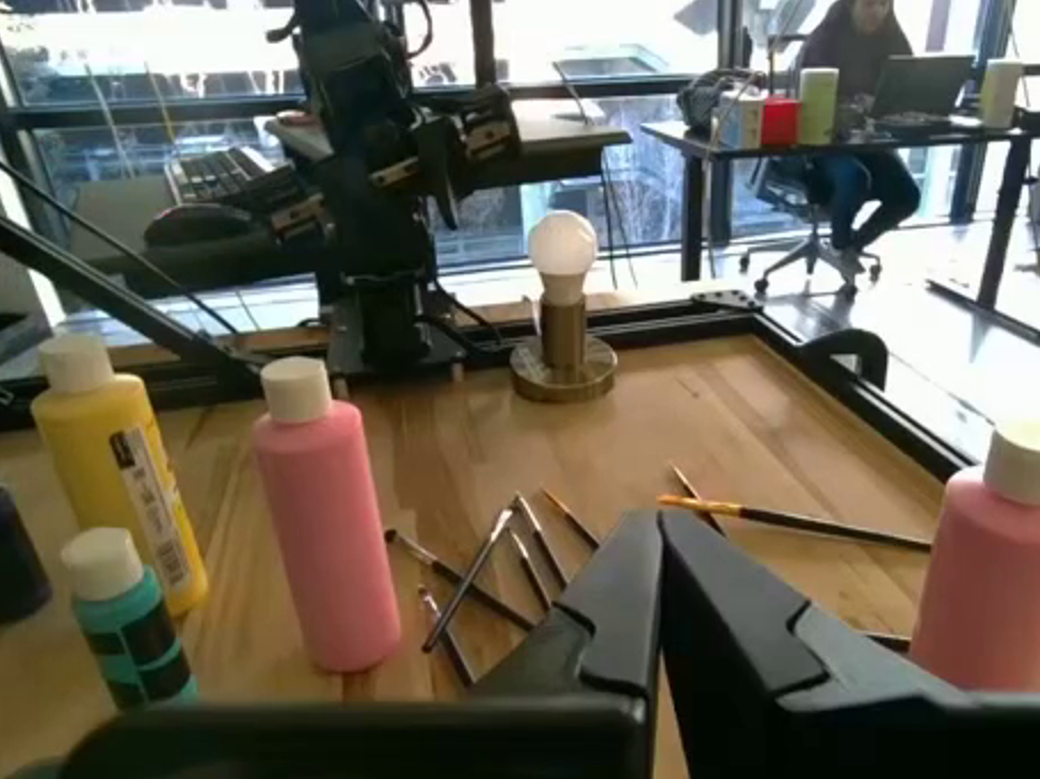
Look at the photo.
<question>In the camera's view, should the gripper head left or right to get from the tall pink bottle at (312, 453) to the white cap at (1032, 446)?</question>
<answer>Right</answer>
<question>Starting above the tall pink bottle at (312, 453), does the gripper need to move left in the image to reach the white cap at (1032, 446)?</question>
<answer>No</answer>
